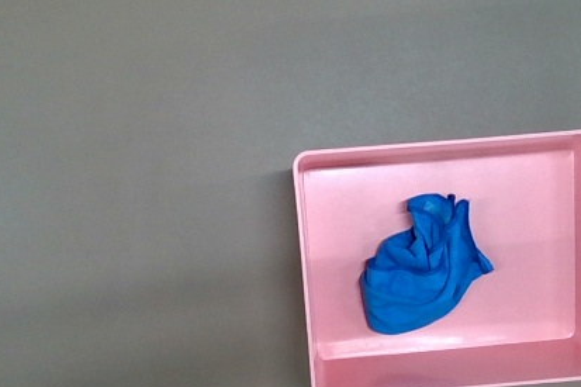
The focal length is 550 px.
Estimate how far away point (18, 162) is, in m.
0.58
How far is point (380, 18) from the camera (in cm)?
56.5
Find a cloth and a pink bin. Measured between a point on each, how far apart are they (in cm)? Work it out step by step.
Cloth: pixel (421, 270), depth ≈ 58.8 cm
Pink bin: pixel (553, 199), depth ≈ 59.8 cm
Gap across the image ≈ 16.9 cm
Depth gap = 59.8 − 58.8 = 1.0 cm
Straight-line distance = √(gap across the image² + depth gap²) = √(16.9² + 1.0²) = 16.9 cm
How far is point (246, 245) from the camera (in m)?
0.60
